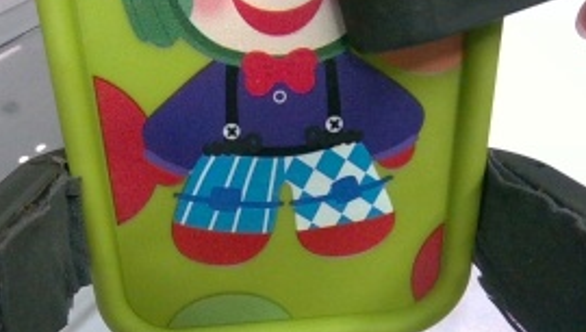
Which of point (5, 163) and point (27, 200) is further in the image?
point (5, 163)

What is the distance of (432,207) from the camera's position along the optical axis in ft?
0.299

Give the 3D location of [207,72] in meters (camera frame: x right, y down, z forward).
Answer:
(-0.015, -0.016, 0.080)

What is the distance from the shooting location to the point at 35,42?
278 mm

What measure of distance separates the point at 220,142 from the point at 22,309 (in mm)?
40

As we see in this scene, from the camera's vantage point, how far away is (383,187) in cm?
9.1

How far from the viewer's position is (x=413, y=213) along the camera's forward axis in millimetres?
92

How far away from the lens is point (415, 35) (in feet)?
0.230

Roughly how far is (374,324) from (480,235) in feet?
0.109

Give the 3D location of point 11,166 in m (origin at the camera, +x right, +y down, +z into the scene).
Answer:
(-0.141, 0.000, 0.221)

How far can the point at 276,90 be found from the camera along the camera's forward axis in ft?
0.291

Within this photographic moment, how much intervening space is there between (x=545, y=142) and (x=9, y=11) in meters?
0.341

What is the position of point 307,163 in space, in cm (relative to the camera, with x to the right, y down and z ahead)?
(0.2, 0.0, 8.4)

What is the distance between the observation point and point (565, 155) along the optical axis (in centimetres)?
27.4

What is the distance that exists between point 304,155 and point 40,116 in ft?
0.701

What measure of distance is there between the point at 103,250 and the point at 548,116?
0.280 m

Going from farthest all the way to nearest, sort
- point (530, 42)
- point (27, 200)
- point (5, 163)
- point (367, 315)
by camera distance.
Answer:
point (530, 42), point (5, 163), point (367, 315), point (27, 200)

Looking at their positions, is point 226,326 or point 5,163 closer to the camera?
point 226,326

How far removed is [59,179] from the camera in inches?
3.04

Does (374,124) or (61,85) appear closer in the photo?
(61,85)

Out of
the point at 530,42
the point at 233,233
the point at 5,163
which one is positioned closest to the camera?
the point at 233,233

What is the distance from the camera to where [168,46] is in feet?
0.274
